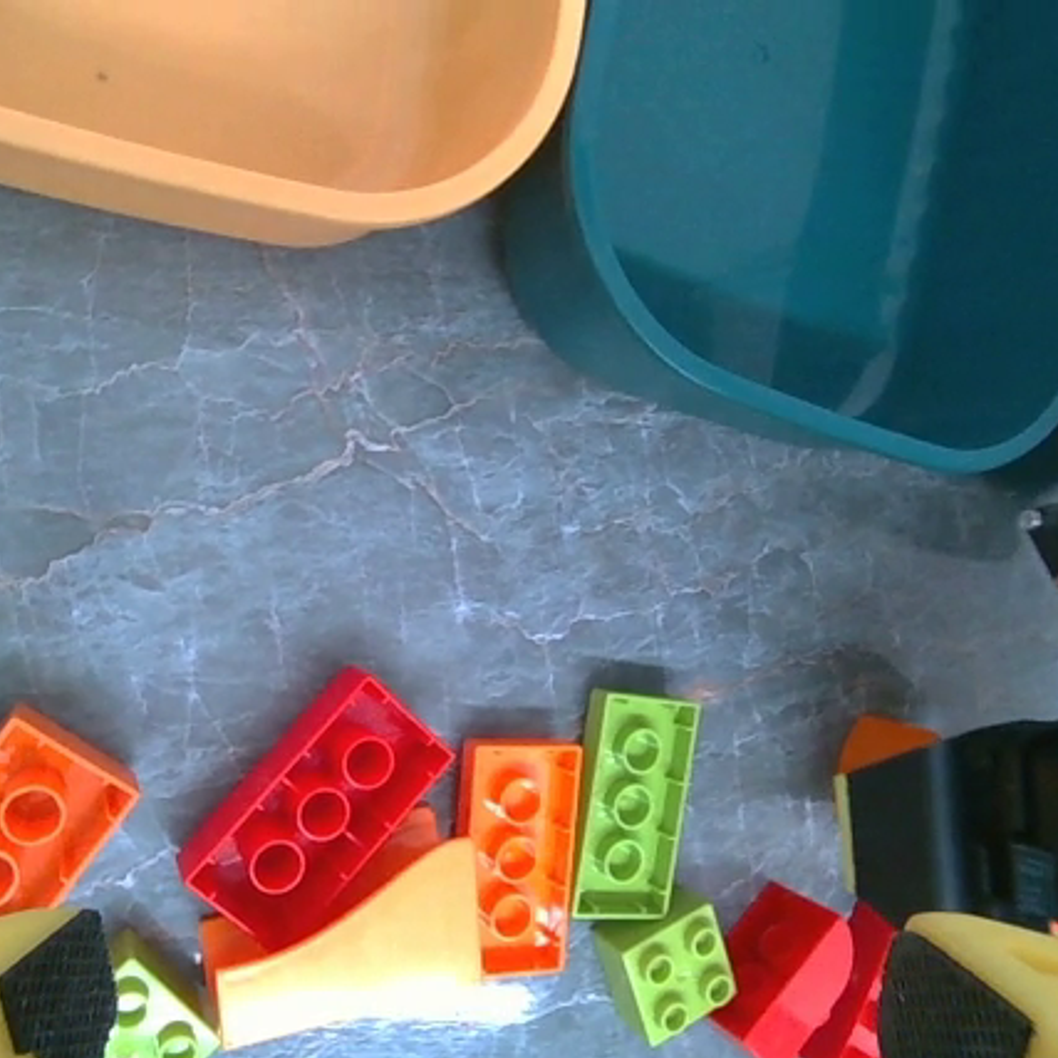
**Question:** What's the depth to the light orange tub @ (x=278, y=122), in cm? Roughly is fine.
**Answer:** 23

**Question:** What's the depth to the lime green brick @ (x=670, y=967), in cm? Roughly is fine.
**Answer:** 27

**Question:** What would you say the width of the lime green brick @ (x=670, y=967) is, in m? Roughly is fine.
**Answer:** 0.04

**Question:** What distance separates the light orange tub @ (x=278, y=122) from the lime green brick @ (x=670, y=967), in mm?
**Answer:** 245

